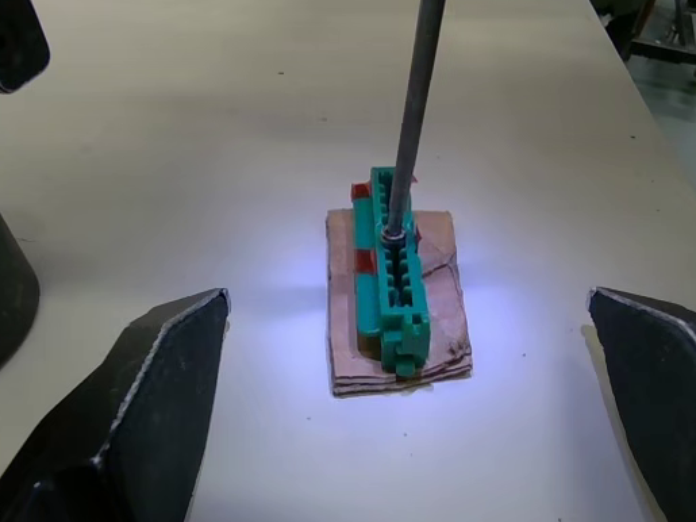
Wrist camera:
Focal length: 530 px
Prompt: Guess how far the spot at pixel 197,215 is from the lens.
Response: 0.133 m

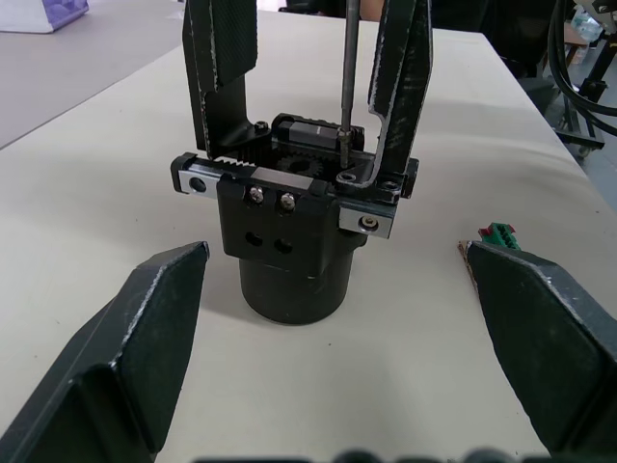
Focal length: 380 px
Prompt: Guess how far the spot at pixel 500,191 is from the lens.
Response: 0.245 m

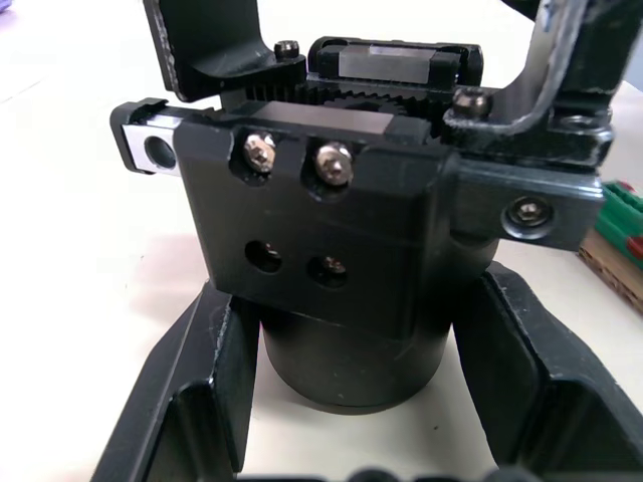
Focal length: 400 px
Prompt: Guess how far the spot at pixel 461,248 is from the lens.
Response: 0.060 m

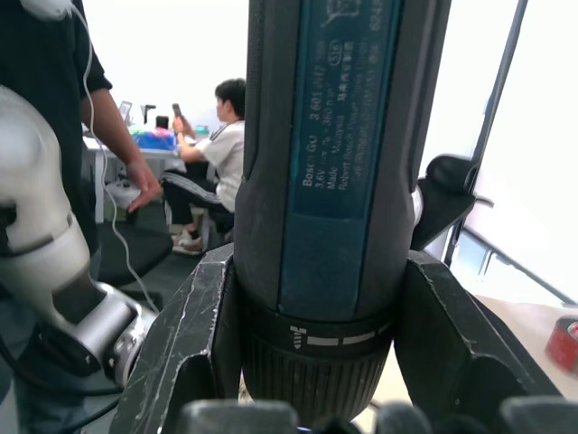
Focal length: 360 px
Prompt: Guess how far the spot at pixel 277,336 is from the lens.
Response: 0.074 m

